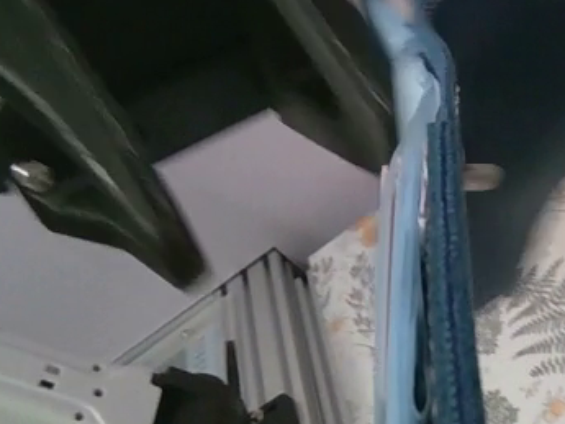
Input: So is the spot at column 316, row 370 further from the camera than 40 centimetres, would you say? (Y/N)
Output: Y
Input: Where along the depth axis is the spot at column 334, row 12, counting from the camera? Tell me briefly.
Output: About 12.3 centimetres from the camera.
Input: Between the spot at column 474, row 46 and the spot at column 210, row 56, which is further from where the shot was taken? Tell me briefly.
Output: That's the spot at column 210, row 56.
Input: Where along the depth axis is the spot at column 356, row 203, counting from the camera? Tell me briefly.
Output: Close to 76.9 centimetres.
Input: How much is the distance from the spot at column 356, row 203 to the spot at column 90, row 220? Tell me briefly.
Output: Approximately 63.3 centimetres.
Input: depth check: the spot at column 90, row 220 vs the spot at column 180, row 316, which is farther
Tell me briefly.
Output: The spot at column 180, row 316, by depth.
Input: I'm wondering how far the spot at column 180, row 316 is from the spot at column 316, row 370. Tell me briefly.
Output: 24.6 centimetres
